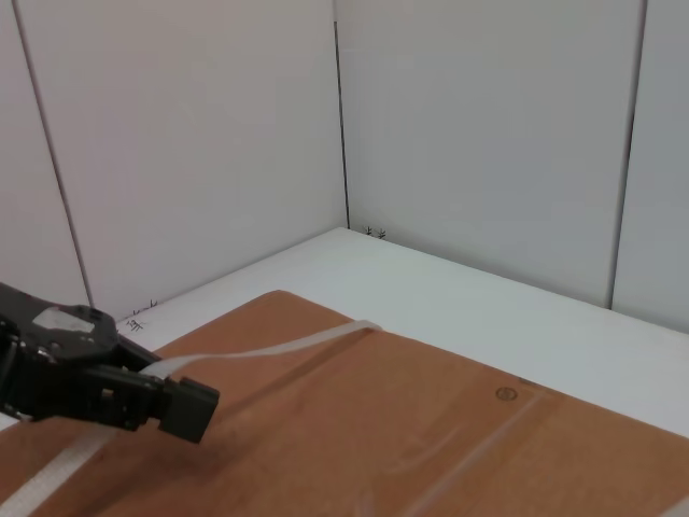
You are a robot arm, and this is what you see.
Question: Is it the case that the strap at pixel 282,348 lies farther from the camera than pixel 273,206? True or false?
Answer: false

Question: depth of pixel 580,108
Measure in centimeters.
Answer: It's 70.1 cm away.

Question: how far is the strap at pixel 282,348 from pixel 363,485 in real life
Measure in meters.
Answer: Just about 0.220 m.

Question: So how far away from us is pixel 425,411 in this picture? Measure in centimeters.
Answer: Looks like 58.2 cm.

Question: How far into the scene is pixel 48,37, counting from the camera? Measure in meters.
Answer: Its depth is about 0.664 m.

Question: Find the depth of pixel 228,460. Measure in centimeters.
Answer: Roughly 54.0 cm from the viewpoint.

